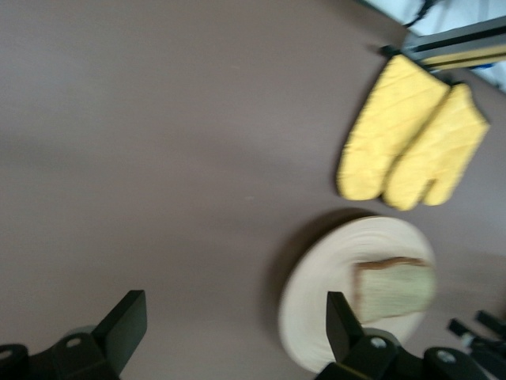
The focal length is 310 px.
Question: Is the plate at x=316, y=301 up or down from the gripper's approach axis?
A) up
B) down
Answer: B

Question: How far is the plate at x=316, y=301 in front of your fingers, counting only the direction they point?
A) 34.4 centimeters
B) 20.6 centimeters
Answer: A

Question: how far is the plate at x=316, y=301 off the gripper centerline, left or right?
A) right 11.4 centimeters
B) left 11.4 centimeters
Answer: A

